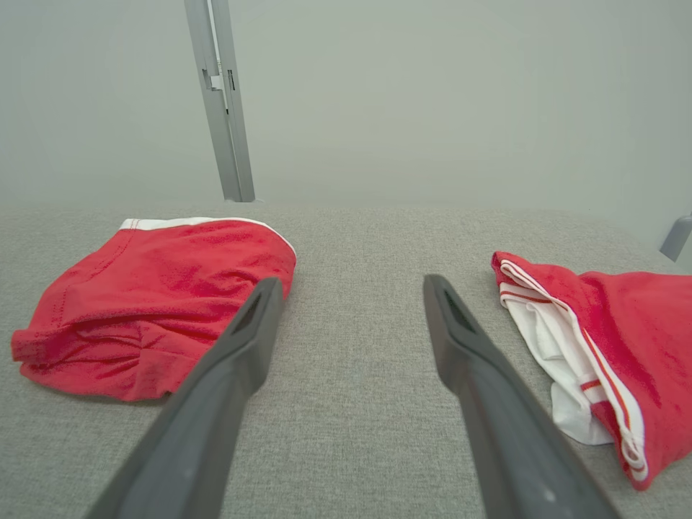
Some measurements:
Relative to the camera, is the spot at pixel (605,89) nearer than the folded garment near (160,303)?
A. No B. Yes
A. No
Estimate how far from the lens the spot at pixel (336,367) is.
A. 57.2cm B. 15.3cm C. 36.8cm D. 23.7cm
D. 23.7cm
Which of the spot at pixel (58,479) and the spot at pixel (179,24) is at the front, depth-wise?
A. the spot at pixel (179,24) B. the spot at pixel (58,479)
B. the spot at pixel (58,479)
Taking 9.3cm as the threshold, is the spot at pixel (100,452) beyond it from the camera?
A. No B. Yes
B. Yes
